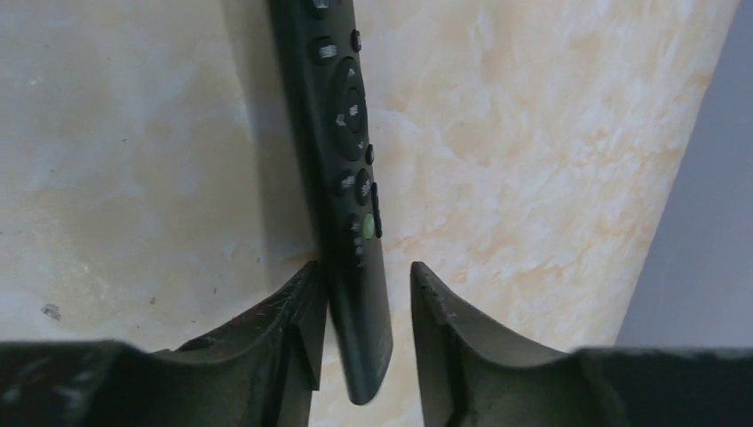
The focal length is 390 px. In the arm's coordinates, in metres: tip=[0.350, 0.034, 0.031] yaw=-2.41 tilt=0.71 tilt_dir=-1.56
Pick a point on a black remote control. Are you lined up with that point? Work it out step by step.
Black remote control: at (342, 133)
Spot straight below the gripper: (366, 269)
Gap right in the picture ≈ -0.014 m
Gap up in the picture ≈ 0.054 m
Picture right, in the arm's axes = (cos(yaw), sin(yaw)) = (cos(-2.41), sin(-2.41)) = (-0.744, -0.668)
Picture up, in the arm's axes = (-sin(yaw), cos(yaw)) = (0.668, -0.744)
Move = gap right * picture right + gap up * picture up = -0.014 * (-0.744, -0.668) + 0.054 * (0.668, -0.744) = (0.046, -0.031) m
Goal = tip + move = (0.350, 0.034) + (0.046, -0.031) = (0.396, 0.003) m
Distance to move = sqrt(0.046^2 + (-0.031)^2) = 0.055 m
Lined up (within 0.02 m)? 0.055 >= 0.02, so no
